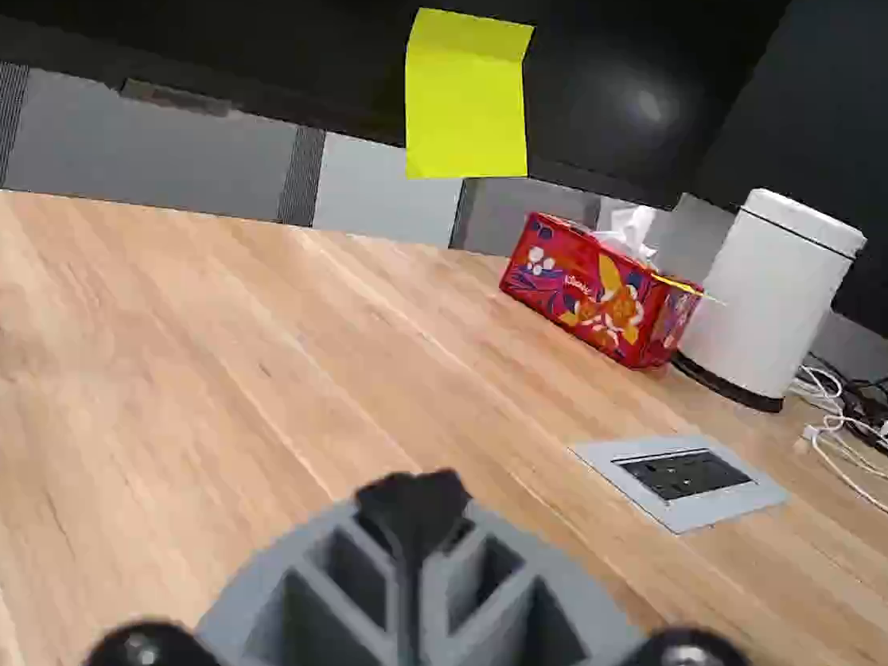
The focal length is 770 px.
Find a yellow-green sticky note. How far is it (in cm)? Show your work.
Location: (461, 61)
Endpoints: (464, 175), (470, 15)
Size in the image = √((470 − 464)² + (175 − 15)²) = 160 px
Physical size ≈ 7.5 cm
Depth = focal length × physical size / size in the image = 770 × 7.5 / 160 = 36.1 cm
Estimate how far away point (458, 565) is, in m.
0.095
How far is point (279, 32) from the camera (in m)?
0.280
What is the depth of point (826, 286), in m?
0.977
